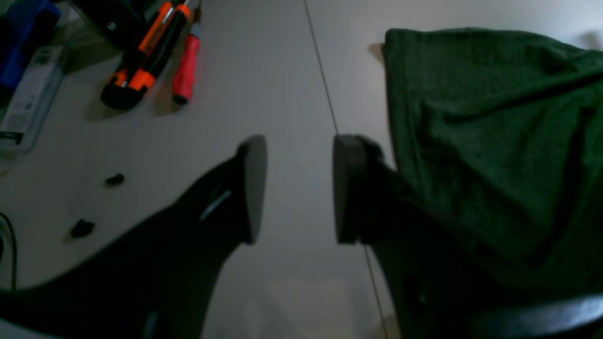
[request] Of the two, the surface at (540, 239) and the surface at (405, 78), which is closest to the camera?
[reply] the surface at (540, 239)
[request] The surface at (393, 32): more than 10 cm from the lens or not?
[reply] yes
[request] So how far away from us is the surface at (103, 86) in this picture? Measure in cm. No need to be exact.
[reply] 27 cm
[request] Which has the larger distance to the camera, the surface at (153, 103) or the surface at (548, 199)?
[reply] the surface at (153, 103)
